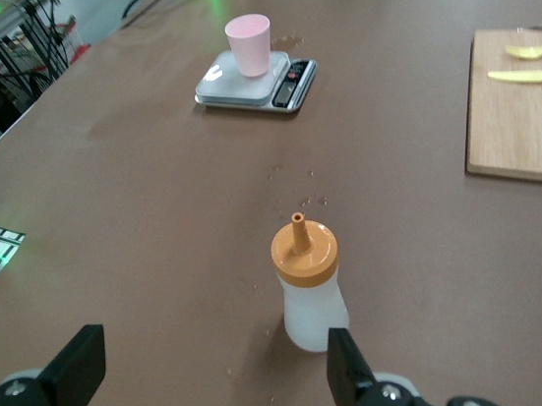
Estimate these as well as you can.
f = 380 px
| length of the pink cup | 10.0 centimetres |
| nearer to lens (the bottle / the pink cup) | the bottle |
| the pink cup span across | 6.6 centimetres |
